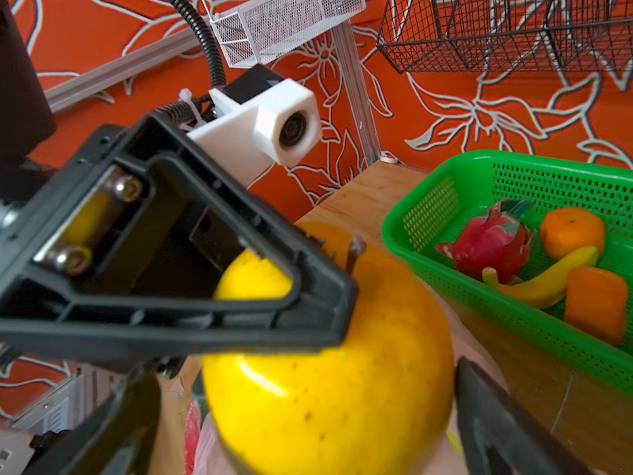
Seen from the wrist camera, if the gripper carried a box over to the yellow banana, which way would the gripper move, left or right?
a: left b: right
b
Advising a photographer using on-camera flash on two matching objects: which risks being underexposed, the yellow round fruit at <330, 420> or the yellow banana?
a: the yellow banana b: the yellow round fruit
a
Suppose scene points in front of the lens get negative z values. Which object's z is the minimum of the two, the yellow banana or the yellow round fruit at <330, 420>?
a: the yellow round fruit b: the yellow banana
b
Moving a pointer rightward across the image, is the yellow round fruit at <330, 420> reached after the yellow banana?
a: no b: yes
a
